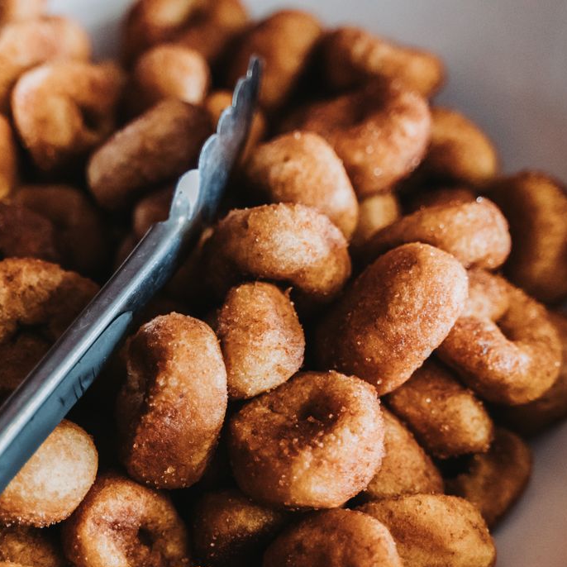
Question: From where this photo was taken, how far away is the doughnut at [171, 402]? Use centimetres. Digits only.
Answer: 36.4

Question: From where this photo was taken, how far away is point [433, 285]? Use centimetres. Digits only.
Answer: 38.0

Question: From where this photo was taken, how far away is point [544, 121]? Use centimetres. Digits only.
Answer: 47.7

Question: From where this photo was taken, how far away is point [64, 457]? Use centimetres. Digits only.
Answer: 36.6

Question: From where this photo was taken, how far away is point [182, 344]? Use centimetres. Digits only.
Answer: 36.8

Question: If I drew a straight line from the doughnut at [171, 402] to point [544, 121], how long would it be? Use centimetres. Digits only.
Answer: 19.2

